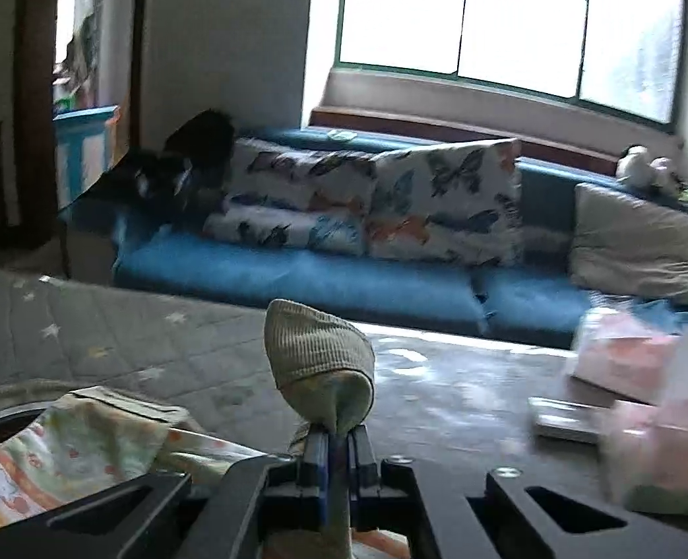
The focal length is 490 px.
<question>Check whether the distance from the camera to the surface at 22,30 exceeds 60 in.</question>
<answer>Yes</answer>
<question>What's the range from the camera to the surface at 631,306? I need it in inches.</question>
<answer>~58.7 in</answer>
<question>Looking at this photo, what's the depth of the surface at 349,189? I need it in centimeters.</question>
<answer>~180.5 cm</answer>
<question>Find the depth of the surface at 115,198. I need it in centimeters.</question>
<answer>~140.8 cm</answer>
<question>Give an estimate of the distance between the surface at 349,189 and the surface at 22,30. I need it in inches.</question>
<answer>~77.1 in</answer>
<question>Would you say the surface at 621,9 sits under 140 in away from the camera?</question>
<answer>Yes</answer>
